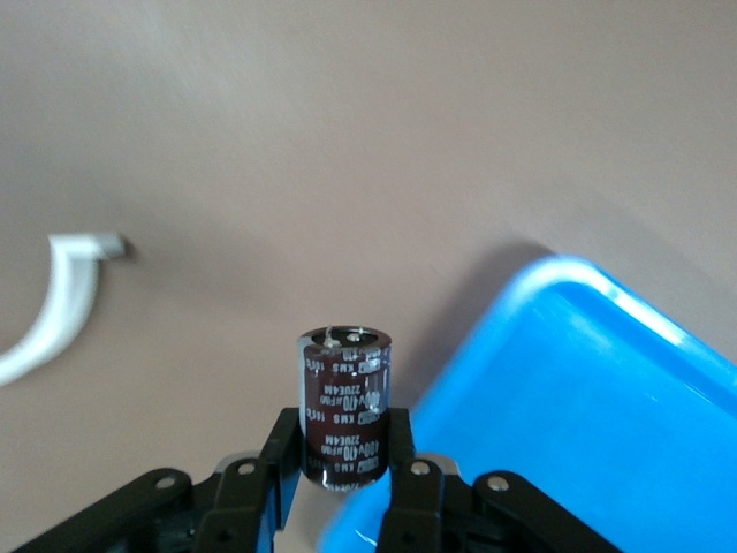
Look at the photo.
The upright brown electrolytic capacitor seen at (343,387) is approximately 2.8 centimeters in width.
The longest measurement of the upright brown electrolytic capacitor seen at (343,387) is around 5.2 centimeters.
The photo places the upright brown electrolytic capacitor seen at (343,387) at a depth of 13.2 centimeters.
